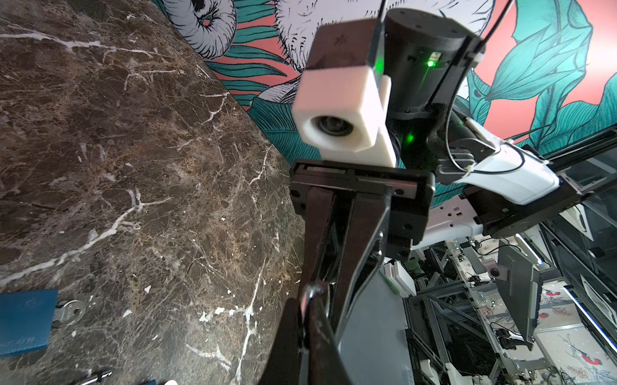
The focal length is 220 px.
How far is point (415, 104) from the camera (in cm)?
17.1
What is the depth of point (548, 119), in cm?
56.0
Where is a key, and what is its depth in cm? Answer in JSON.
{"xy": [68, 310], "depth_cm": 20.2}
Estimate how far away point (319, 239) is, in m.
0.133
